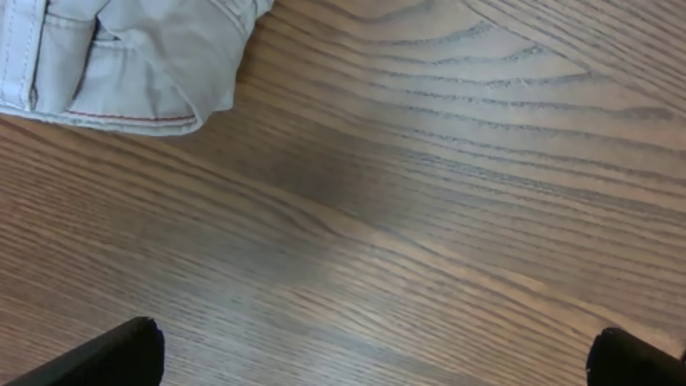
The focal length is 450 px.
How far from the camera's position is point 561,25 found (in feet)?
0.731

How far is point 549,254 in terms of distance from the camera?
0.255 m

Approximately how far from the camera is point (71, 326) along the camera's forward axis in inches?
10.61

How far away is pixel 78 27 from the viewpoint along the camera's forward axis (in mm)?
170

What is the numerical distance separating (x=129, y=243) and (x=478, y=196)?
0.193 m

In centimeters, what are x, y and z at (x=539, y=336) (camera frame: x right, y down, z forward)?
(12.1, 8.8, 26.8)

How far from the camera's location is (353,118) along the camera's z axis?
9.33 inches

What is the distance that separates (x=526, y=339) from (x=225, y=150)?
0.684ft

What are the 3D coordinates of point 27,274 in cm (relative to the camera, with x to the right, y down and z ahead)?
(-17.3, 4.5, 26.1)

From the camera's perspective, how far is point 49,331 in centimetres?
27.0

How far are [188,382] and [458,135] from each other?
0.705 ft

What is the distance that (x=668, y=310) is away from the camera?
0.263 metres

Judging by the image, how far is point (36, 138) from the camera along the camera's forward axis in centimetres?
24.2

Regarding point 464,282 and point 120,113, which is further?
point 464,282

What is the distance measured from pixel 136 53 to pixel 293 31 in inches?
2.99

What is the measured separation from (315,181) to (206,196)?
0.195 ft

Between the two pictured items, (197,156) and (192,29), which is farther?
(197,156)

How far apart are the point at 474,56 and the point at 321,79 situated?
0.262 ft

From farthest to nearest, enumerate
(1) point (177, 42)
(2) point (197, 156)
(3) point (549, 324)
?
(3) point (549, 324) → (2) point (197, 156) → (1) point (177, 42)

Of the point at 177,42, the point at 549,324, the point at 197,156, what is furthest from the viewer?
the point at 549,324

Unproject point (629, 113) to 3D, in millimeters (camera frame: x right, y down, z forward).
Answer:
(157, -44, 233)

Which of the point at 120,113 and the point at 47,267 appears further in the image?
the point at 47,267

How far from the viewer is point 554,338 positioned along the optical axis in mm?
269
